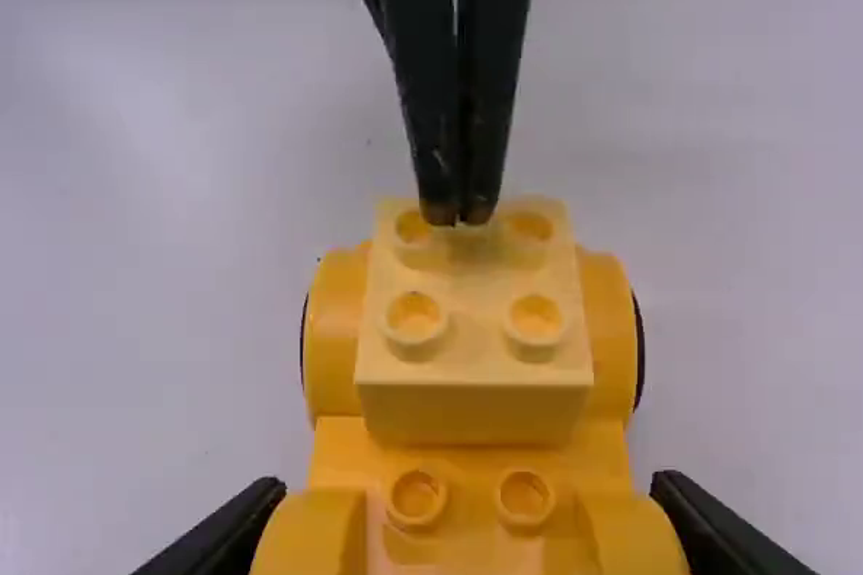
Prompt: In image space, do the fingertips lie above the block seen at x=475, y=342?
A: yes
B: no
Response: B

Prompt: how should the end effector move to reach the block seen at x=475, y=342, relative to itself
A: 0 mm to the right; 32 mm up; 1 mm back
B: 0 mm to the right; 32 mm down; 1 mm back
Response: A

